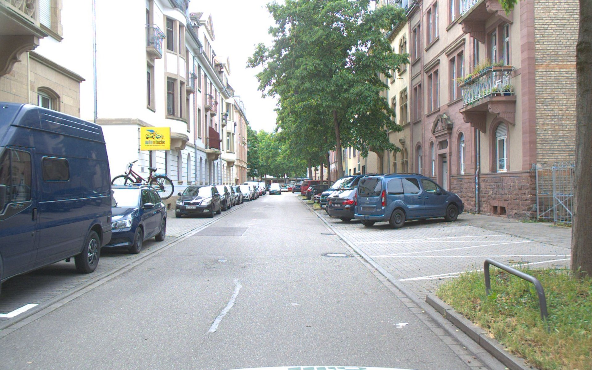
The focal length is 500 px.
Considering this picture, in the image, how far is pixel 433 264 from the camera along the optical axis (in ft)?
31.8

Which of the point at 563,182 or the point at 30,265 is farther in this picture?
the point at 563,182

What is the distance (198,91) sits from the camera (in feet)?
127

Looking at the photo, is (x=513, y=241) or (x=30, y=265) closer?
(x=30, y=265)

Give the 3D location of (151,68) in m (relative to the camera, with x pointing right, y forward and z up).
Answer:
(-7.62, 25.41, 5.53)

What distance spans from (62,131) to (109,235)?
2488mm

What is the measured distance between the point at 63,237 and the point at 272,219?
16.8m

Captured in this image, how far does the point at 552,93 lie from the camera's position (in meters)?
17.2

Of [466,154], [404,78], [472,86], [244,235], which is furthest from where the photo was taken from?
[404,78]

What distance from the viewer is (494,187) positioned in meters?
20.1

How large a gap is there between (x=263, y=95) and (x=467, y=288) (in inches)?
1099

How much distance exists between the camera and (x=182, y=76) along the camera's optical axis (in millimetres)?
29190

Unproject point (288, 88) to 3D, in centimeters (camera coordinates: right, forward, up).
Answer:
(-81, 3154, 564)

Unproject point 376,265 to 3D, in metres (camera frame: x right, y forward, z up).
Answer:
(1.50, 9.91, -1.59)

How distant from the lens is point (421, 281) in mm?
8174

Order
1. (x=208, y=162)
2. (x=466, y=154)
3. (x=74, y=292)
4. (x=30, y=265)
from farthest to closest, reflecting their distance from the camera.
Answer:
(x=208, y=162)
(x=466, y=154)
(x=74, y=292)
(x=30, y=265)

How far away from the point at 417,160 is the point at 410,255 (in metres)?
21.7

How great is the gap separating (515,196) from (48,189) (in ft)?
52.7

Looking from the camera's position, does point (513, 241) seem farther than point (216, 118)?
No

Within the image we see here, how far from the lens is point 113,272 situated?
8.90m

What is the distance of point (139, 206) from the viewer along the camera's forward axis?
38.4 feet

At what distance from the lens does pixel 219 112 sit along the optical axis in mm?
51571

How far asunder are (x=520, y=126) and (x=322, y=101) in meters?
13.7
